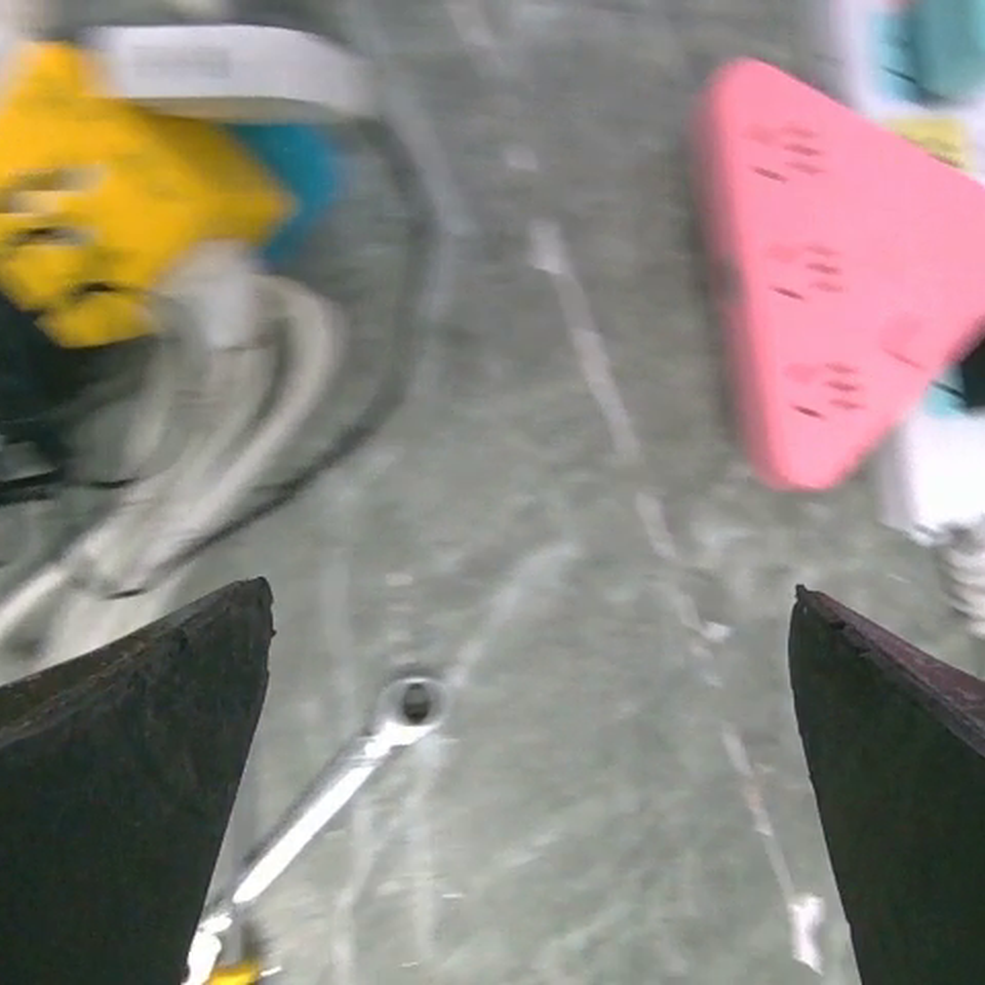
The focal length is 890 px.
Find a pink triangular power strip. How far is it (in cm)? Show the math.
Pixel: (877, 257)
Endpoints: (739, 410), (898, 137)
Size in the image = √((898 - 739)² + (410 - 137)²) = 316 px
Actual size ≈ 11.2 cm
Depth = focal length · actual size / size in the image = 890 · 11.2 / 316 = 31.5 cm
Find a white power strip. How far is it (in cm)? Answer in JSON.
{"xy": [973, 466], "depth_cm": 35.6}
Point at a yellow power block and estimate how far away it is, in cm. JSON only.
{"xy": [85, 185], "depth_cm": 24.2}
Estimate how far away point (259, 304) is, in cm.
27.9
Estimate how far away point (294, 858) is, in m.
0.320
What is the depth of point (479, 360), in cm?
33.8
